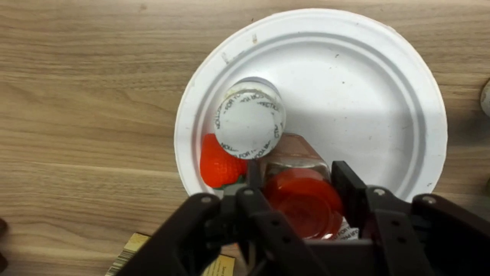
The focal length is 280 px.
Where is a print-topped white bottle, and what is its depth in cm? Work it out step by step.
Position in the image: (250, 112)
Edges: (221, 103), (281, 133)
Apparent size = sqrt((281 - 221)^2 + (133 - 103)^2) = 67 px
True size: about 3.9 cm
Depth = focal length * true size / apparent size = 280 * 3.9 / 67 = 16.3 cm
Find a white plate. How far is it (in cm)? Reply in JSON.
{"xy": [347, 72], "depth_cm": 22.4}
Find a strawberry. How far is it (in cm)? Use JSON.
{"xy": [222, 168], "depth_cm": 20.7}
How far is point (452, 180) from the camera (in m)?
0.248
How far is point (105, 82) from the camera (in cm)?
24.5
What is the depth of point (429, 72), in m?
0.205
